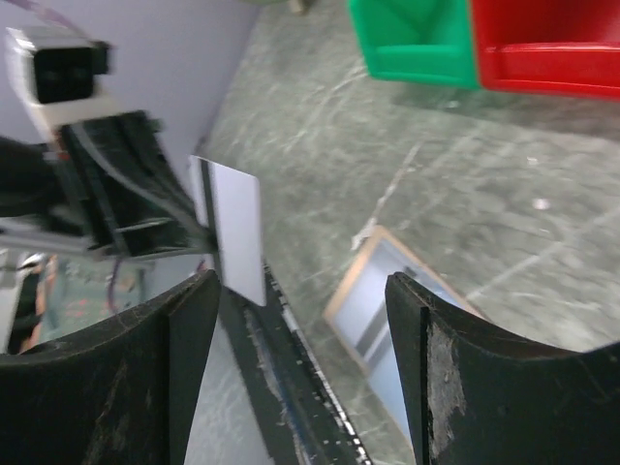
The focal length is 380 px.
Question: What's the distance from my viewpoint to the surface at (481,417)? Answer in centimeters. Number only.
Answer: 6.3

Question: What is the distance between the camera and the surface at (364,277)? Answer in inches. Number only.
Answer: 13.2

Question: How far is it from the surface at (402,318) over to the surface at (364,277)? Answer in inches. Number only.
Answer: 8.6

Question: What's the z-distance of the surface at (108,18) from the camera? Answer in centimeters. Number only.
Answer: 60.6

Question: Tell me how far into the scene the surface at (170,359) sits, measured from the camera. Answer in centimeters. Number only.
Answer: 9.8

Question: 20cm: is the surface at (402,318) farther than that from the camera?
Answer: No

